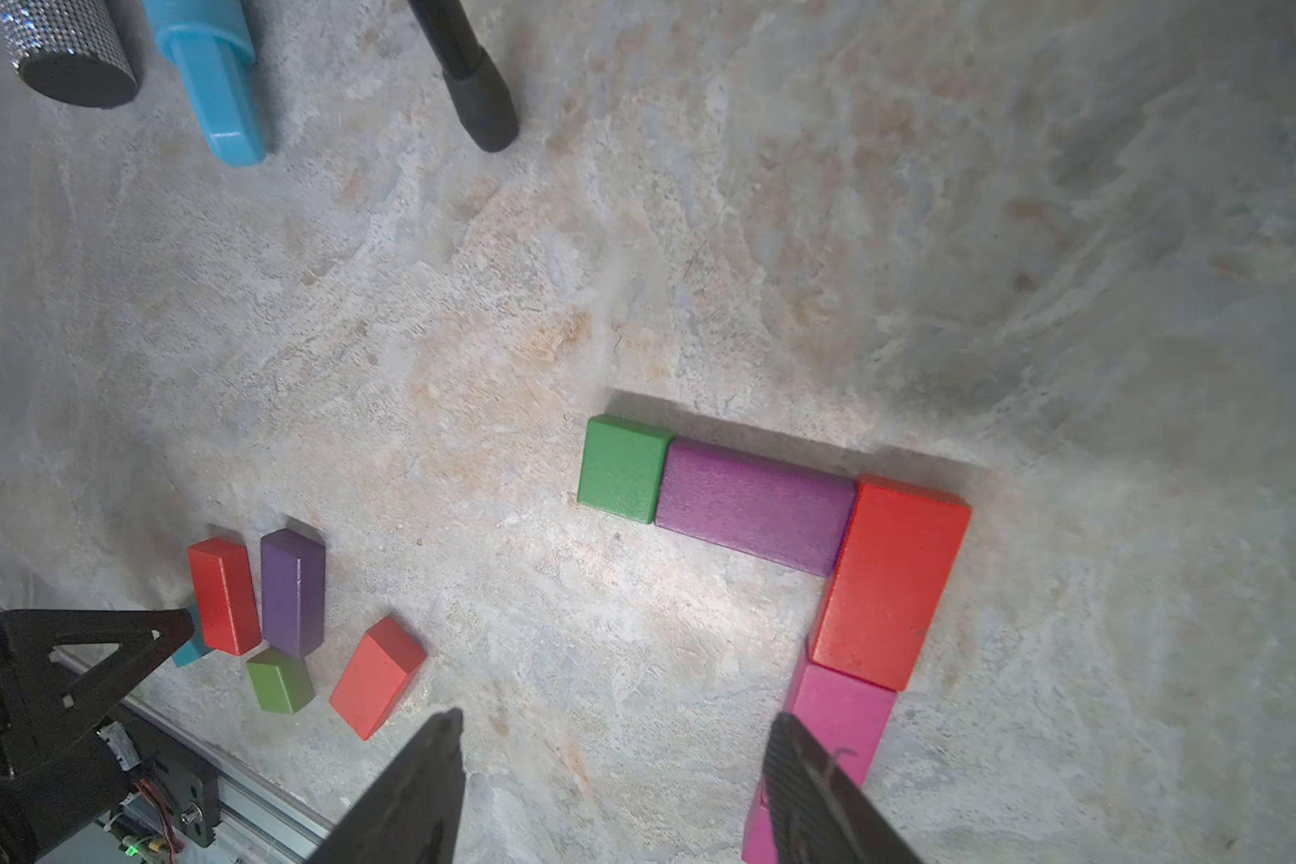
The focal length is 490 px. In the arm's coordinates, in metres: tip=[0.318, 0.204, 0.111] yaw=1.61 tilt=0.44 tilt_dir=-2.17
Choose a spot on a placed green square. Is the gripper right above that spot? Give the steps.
Placed green square: pixel (624, 466)
Where the gripper would land: (706, 541)
Error right in the picture ≈ -0.028 m
Error up in the picture ≈ 0.029 m
Picture right, in the arm's axes = (cos(yaw), sin(yaw)) = (cos(1.61), sin(1.61)) = (-0.039, 0.999)
Picture up, in the arm's axes = (-sin(yaw), cos(yaw)) = (-0.999, -0.039)
Move = error right * picture right + error up * picture up = -0.028 * (-0.039, 0.999) + 0.029 * (-0.999, -0.039) = (-0.028, -0.029) m
New position = tip + move = (0.318, 0.204) + (-0.028, -0.029) = (0.290, 0.175) m
Length of the move = sqrt((-0.028)^2 + (-0.029)^2) = 0.040 m
Lined up (within 0.02 m)? 0.040 >= 0.02, so no
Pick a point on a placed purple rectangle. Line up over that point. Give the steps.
Placed purple rectangle: pixel (754, 505)
Where the gripper would land: (706, 541)
Error right in the picture ≈ 0.018 m
Error up in the picture ≈ 0.020 m
Picture right, in the arm's axes = (cos(yaw), sin(yaw)) = (cos(1.61), sin(1.61)) = (-0.039, 0.999)
Picture up, in the arm's axes = (-sin(yaw), cos(yaw)) = (-0.999, -0.039)
Move = error right * picture right + error up * picture up = 0.018 * (-0.039, 0.999) + 0.020 * (-0.999, -0.039) = (-0.021, 0.017) m
New position = tip + move = (0.318, 0.204) + (-0.021, 0.017) = (0.297, 0.221) m
Length of the move = sqrt((-0.021)^2 + 0.017^2) = 0.027 m
Already lined up (within 0.02 m)? 0.027 >= 0.02, so no
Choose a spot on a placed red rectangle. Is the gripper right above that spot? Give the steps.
Placed red rectangle: pixel (891, 581)
Where the gripper would land: (706, 541)
Error right in the picture ≈ 0.060 m
Error up in the picture ≈ 0.003 m
Picture right, in the arm's axes = (cos(yaw), sin(yaw)) = (cos(1.61), sin(1.61)) = (-0.039, 0.999)
Picture up, in the arm's axes = (-sin(yaw), cos(yaw)) = (-0.999, -0.039)
Move = error right * picture right + error up * picture up = 0.060 * (-0.039, 0.999) + 0.003 * (-0.999, -0.039) = (-0.005, 0.060) m
New position = tip + move = (0.318, 0.204) + (-0.005, 0.060) = (0.313, 0.264) m
Length of the move = sqrt((-0.005)^2 + 0.060^2) = 0.060 m
Lined up (within 0.02 m)? 0.060 >= 0.02, so no
